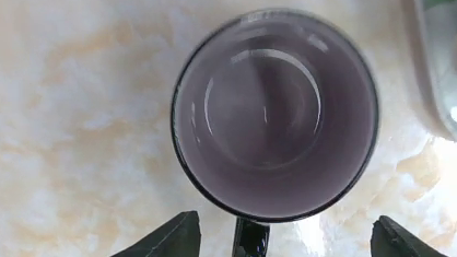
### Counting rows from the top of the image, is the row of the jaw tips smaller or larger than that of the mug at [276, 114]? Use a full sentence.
The row number is larger for the jaw tips.

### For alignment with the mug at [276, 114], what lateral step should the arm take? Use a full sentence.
Relative to the jaws, the side-to-side position of the mug at [276, 114] is 4 mm left.

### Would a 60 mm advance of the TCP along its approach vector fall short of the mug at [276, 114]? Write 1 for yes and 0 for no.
1

